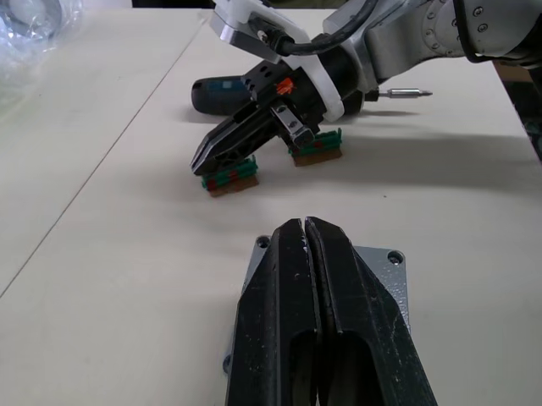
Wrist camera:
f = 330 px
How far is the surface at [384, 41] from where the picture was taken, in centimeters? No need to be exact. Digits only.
23
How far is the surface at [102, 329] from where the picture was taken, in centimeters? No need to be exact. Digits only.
21
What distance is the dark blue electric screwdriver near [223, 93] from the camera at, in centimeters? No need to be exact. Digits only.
34
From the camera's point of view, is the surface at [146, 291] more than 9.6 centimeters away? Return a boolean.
True
